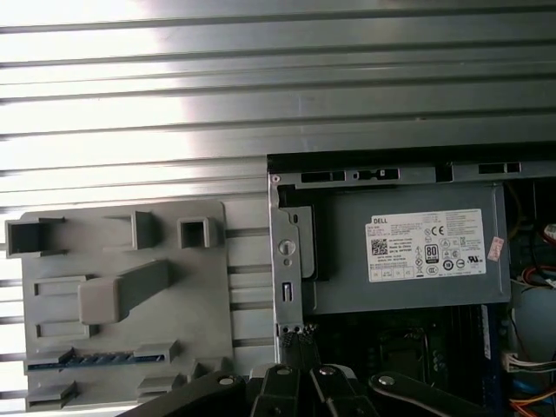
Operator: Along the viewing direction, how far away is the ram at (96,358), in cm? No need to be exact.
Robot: 35
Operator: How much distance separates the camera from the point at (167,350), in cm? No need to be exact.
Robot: 34
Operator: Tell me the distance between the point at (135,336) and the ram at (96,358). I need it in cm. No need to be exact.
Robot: 4
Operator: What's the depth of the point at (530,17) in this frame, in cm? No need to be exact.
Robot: 39
